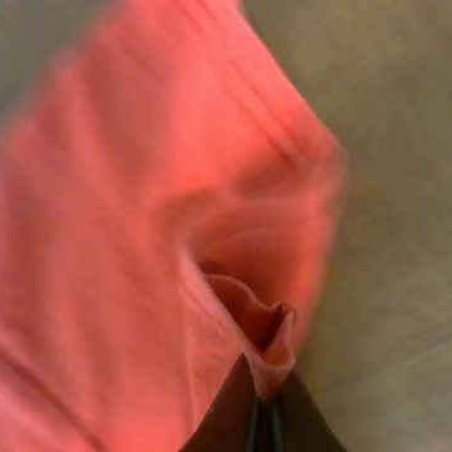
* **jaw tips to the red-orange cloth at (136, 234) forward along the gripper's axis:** 3.5 centimetres
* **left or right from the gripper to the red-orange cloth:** Left
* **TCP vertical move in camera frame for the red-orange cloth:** Up
